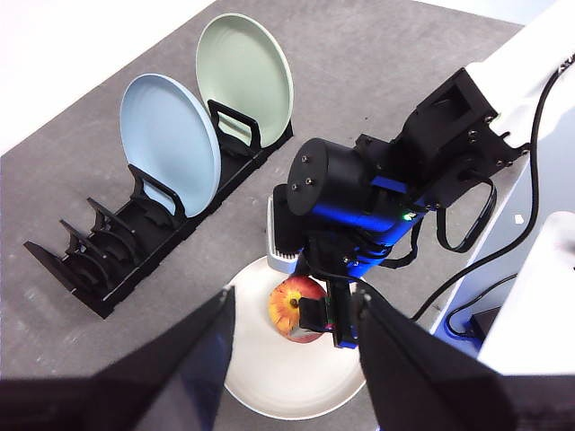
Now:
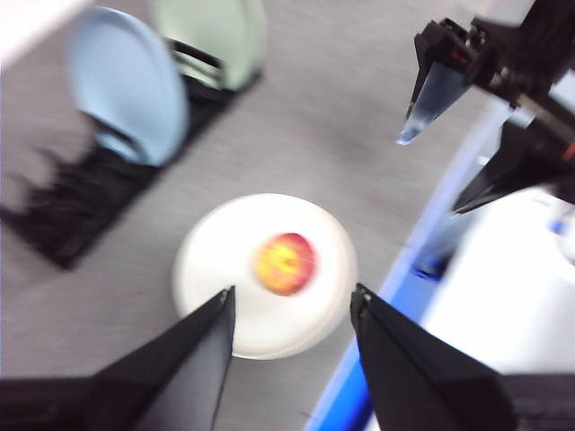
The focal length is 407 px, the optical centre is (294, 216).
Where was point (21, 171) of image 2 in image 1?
[65, 217]
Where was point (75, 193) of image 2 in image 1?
[114, 241]
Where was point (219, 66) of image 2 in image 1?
[254, 126]
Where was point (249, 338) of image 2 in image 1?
[269, 394]
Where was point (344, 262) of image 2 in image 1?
hidden
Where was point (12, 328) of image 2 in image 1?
[44, 370]
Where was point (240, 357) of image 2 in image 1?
[261, 414]
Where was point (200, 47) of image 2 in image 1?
[238, 107]
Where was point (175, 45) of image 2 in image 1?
[215, 106]
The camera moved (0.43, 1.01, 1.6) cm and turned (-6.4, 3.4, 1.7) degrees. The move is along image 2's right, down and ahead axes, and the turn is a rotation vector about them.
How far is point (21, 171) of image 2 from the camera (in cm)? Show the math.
Same point in image 1: (65, 217)
Lens distortion: small
Corrected for the turn = (65, 217) rotated by (6.4, -3.4, -1.7) degrees = (30, 178)
Shift in x = 30 - 21 = 9 px, too small to triangulate
Depth ≈ 60.8 cm
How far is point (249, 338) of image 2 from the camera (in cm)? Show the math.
Same point in image 1: (269, 394)
Lens distortion: small
Corrected for the turn = (269, 394) rotated by (6.4, -3.4, -1.7) degrees = (251, 344)
Shift in y = 344 - 338 = 6 px, too small to triangulate
Depth ≈ 45.1 cm
